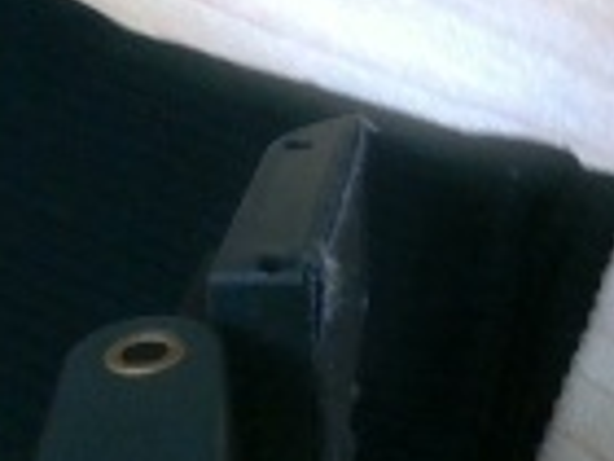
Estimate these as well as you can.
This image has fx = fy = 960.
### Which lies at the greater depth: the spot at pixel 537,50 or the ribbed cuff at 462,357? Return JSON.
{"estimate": "spot at pixel 537,50"}

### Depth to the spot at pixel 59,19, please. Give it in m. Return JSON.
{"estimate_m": 0.182}

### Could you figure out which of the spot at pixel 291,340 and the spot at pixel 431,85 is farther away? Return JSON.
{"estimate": "spot at pixel 431,85"}

